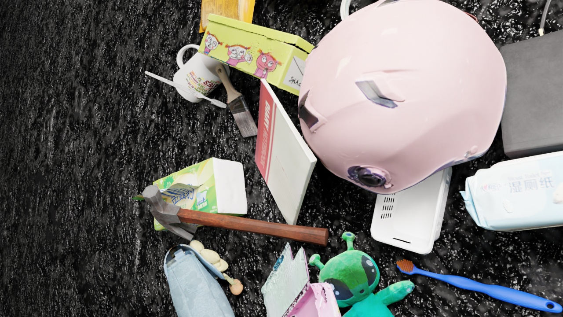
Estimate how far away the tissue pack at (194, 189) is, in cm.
74.8
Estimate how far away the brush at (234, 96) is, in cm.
75.1
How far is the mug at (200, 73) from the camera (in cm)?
81.6
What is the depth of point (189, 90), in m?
0.74
